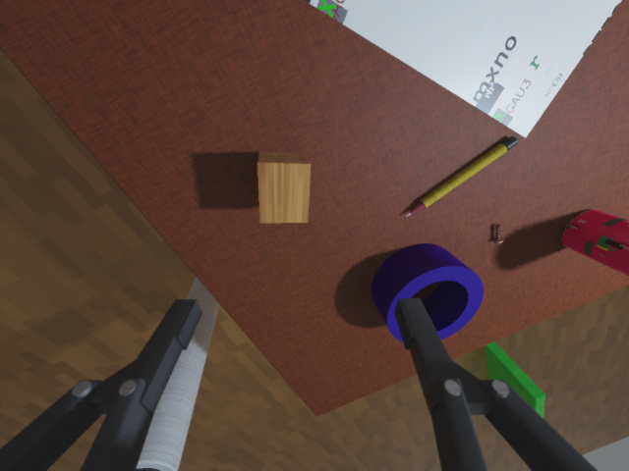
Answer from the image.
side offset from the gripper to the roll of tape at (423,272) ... right 12 centimeters
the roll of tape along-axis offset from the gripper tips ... 11 centimeters
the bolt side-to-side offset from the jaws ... right 22 centimeters
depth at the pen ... 25 centimeters
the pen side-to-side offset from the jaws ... right 16 centimeters
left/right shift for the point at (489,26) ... right 15 centimeters
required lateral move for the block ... left
